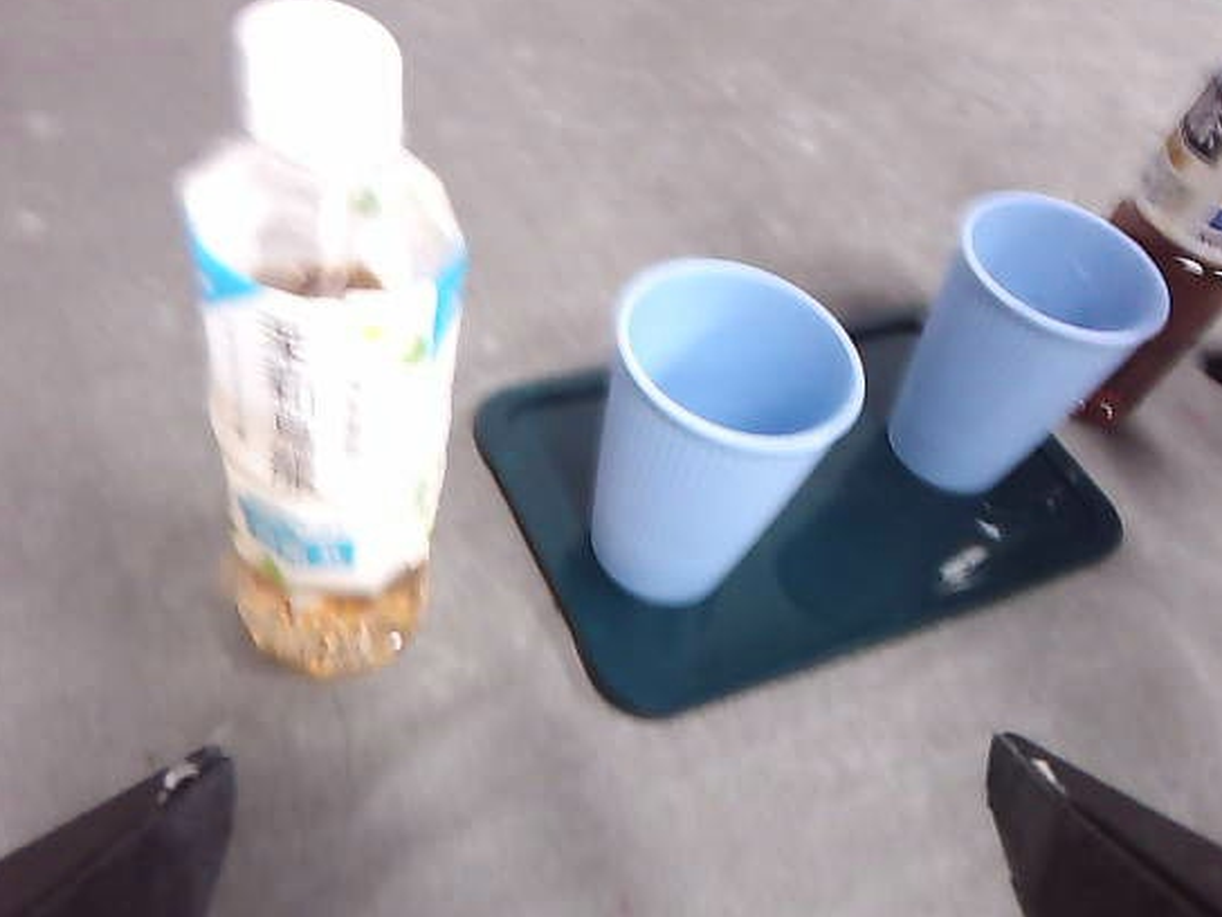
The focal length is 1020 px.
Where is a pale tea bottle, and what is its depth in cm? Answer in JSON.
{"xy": [324, 367], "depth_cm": 23.4}
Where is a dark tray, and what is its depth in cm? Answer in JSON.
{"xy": [845, 605], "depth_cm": 41.5}
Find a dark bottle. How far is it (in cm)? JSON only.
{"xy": [1205, 198], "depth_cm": 41.3}
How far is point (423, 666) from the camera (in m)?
0.363
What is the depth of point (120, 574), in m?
0.359
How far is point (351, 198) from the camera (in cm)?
22.7
